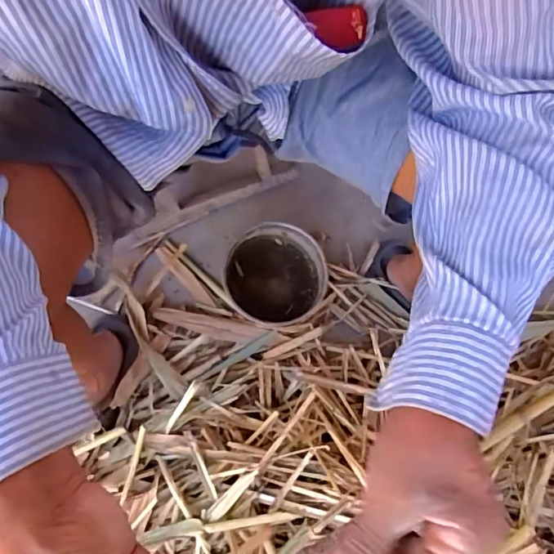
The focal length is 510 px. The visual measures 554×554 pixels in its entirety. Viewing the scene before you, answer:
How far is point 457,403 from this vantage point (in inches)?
11.36

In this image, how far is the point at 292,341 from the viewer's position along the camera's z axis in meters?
0.809

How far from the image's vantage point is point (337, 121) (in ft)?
1.649

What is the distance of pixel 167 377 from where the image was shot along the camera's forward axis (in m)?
0.764

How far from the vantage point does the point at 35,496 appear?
0.849 ft

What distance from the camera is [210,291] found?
83.5 cm

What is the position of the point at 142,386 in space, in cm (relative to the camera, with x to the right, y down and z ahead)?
(-20.4, 16.7, 77.1)

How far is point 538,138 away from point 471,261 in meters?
0.089

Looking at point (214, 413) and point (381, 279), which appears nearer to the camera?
point (214, 413)

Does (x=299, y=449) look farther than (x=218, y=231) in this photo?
No

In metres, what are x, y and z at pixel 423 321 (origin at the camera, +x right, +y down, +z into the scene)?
(0.095, 0.029, 0.328)

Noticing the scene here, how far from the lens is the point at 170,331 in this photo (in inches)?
31.91

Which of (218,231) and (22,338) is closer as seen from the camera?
(22,338)

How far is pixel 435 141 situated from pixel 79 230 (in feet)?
1.028

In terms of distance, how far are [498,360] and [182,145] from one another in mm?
323

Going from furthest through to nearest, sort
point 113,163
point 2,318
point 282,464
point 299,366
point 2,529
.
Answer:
point 299,366
point 282,464
point 113,163
point 2,318
point 2,529

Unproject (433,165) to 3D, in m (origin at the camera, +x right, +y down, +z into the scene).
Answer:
(0.113, -0.080, 0.366)

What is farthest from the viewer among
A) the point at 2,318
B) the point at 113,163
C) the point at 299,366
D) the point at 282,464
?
the point at 299,366

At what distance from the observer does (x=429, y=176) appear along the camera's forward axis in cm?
37.1

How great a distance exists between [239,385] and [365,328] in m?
0.234

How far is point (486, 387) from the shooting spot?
29.6 cm

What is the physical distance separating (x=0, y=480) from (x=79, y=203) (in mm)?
256

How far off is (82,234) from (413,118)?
30.5 centimetres
